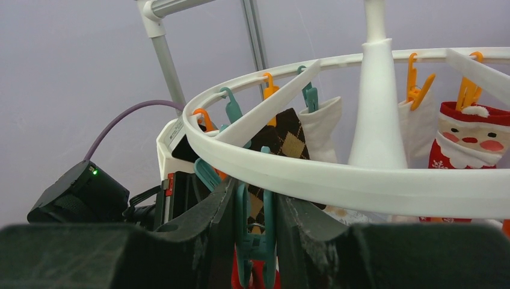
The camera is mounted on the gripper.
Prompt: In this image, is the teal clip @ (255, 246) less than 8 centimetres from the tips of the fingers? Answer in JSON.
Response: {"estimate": true}

